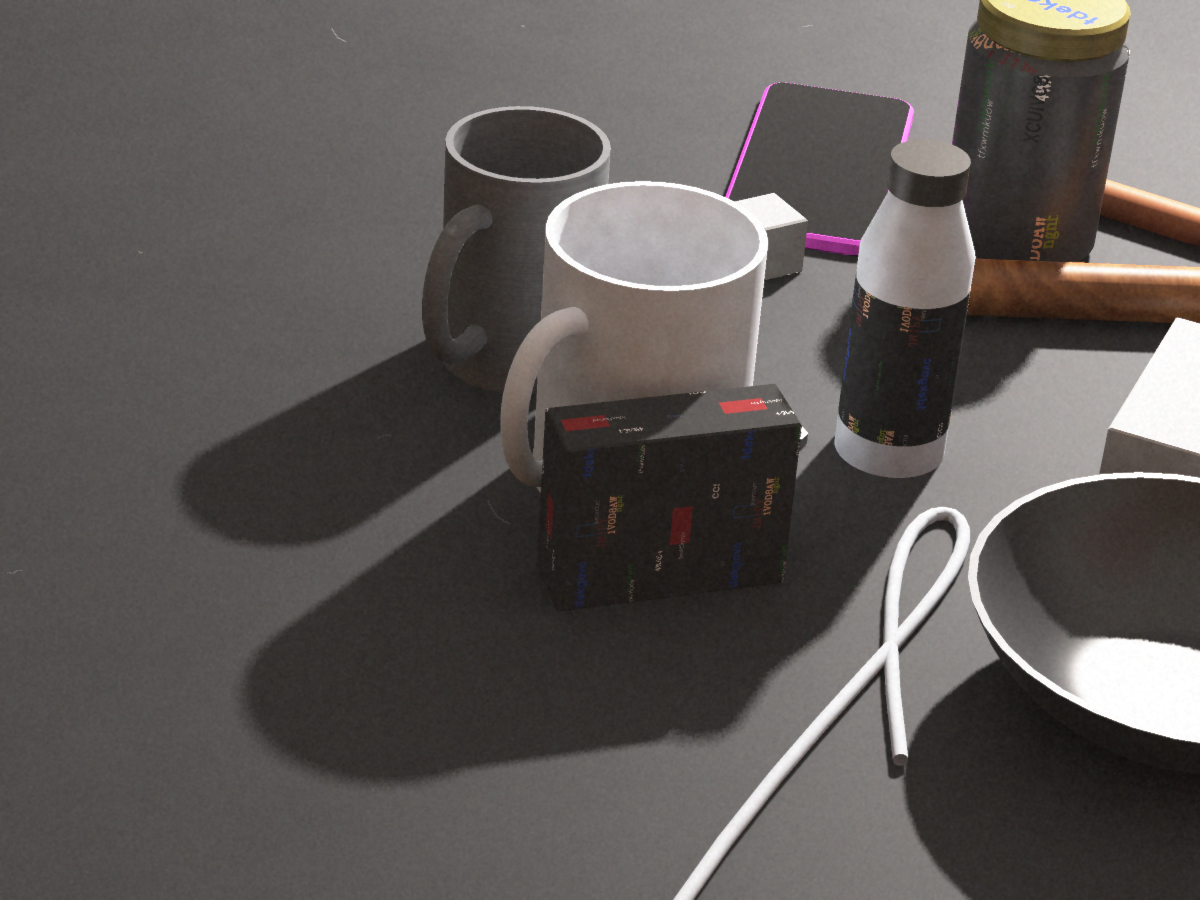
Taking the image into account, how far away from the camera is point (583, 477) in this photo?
36.86 inches

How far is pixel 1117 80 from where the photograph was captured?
115.2 centimetres

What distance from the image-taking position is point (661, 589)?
975mm

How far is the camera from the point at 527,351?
0.953 m

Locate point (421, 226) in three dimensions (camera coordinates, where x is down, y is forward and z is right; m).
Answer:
(-0.101, 1.201, -0.081)

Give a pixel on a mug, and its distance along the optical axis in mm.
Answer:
(633, 322), 959 mm

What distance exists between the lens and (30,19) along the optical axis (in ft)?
4.452

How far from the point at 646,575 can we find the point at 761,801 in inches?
4.67

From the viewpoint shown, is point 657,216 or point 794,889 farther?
point 657,216

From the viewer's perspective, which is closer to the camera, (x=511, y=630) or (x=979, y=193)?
(x=511, y=630)

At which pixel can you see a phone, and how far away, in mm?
(823,158), 1262 mm

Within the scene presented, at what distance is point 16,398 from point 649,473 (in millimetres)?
280

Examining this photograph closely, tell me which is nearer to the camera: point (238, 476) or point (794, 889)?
point (794, 889)

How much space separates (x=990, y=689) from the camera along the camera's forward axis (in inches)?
37.19

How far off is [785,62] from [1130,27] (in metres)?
0.202

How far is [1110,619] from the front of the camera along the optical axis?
976 mm

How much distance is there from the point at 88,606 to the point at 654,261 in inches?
10.06

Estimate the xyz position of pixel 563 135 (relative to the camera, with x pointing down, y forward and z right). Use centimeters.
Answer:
(-12.9, 108.9, -1.5)

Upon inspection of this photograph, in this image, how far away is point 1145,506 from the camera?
0.988 m
